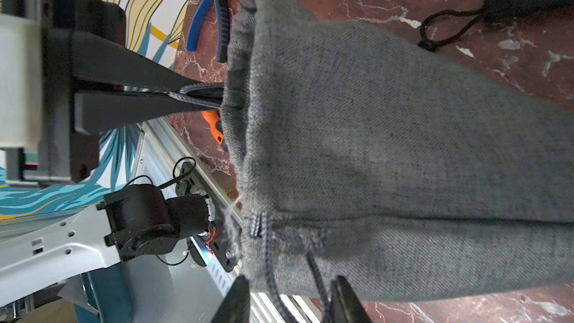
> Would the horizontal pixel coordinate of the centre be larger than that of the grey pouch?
no
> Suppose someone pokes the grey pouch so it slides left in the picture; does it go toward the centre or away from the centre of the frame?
toward the centre
